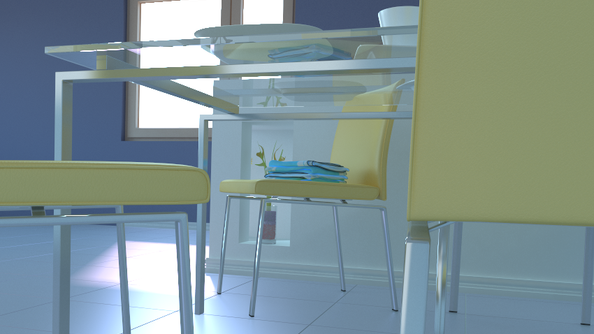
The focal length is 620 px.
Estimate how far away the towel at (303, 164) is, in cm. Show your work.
Edge pixels: (268, 166), (344, 167)
Real span ≈ 23.5 cm
Span in pixels = √((344 - 268)² + (167 - 166)²) = 76 px
Depth = focal length · real span / span in pixels = 620 · 23.5 / 76 = 191.7 cm
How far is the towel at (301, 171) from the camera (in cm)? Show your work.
Edge pixels: (265, 170), (346, 172)
Real span ≈ 25.2 cm
Span in pixels = √((346 - 265)² + (172 - 170)²) = 81 px
Depth = focal length · real span / span in pixels = 620 · 25.2 / 81 = 192.9 cm
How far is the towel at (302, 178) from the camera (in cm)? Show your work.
Edge pixels: (265, 177), (345, 181)
Real span ≈ 25.1 cm
Span in pixels = √((345 - 265)² + (181 - 177)²) = 80 px
Depth = focal length · real span / span in pixels = 620 · 25.1 / 80 = 194.5 cm
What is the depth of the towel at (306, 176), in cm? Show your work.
Edge pixels: (265, 175), (347, 177)
Real span ≈ 25.7 cm
Span in pixels = √((347 - 265)² + (177 - 175)²) = 82 px
Depth = focal length · real span / span in pixels = 620 · 25.7 / 82 = 194.3 cm
